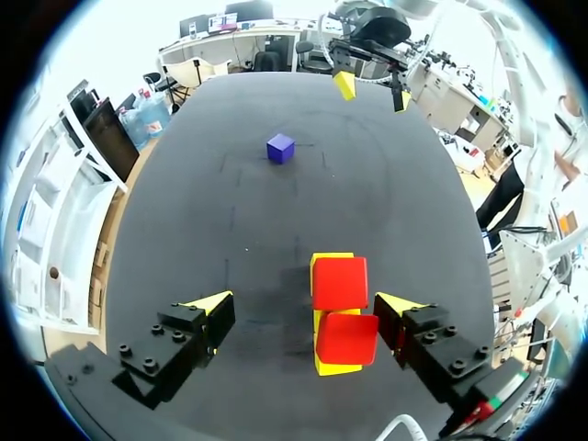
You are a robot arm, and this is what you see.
Could you estimate how far the red cubes @ x=340, y=281 is from the camera? Answer: 10.5 cm.
How far would I have to move to get from the surface at x=288, y=110 to the red cubes @ x=340, y=281 in a straight line? Answer: 37.8 cm.
Which one is farther, camera-wise: the surface at x=152, y=130 or the surface at x=218, y=92? Answer: The surface at x=152, y=130.
State how much farther from the camera the surface at x=231, y=372 is than the surface at x=327, y=297. Answer: 6.2 cm.
Work out which of the surface at x=195, y=254 and the surface at x=288, y=110 is closer to the camera. Answer: The surface at x=195, y=254.
Can you tell how far the surface at x=173, y=86 is from the camera? Answer: 123.5 cm.
